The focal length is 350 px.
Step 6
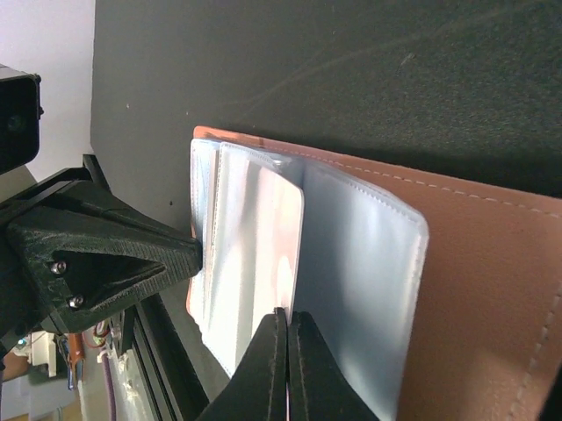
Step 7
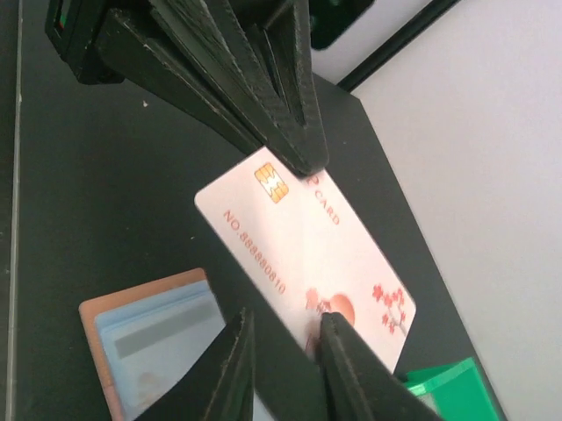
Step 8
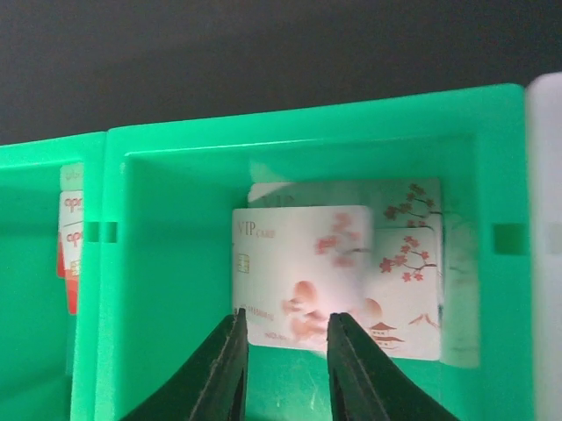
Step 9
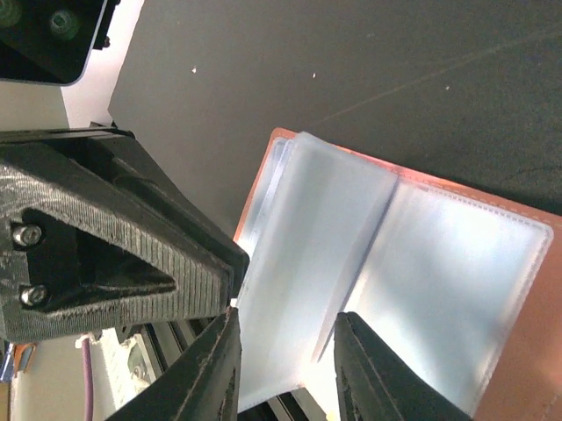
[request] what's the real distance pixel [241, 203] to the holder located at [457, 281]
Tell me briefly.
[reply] That's roughly 13.5 cm.
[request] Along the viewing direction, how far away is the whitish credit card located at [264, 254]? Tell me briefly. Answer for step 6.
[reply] It's 11.7 cm away.
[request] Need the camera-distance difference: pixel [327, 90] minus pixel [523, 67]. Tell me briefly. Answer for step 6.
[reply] 4.2 cm more distance.
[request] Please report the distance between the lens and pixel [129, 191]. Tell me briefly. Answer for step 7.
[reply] 30.4 cm, roughly.
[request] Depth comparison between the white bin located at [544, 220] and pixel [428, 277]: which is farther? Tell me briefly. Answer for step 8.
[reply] It's pixel [428, 277].
